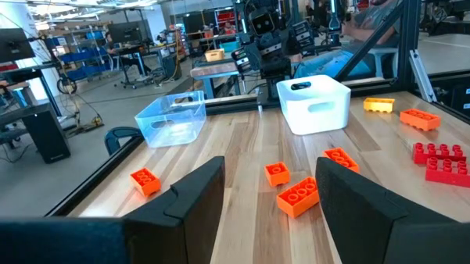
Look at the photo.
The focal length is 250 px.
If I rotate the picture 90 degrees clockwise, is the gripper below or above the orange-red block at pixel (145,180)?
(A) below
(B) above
(A)
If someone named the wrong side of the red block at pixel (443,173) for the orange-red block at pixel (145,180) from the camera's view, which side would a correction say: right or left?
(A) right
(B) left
(B)
